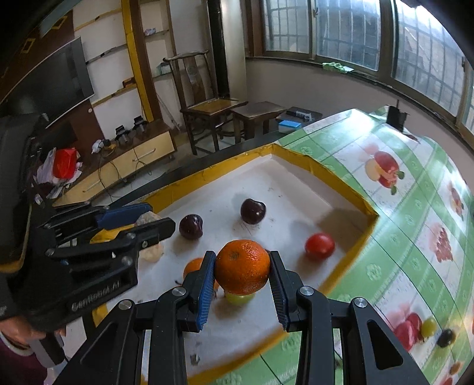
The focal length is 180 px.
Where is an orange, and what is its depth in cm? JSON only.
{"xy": [242, 264], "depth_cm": 9.9}
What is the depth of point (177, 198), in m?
0.23
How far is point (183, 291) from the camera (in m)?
0.08
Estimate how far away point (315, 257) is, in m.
0.17
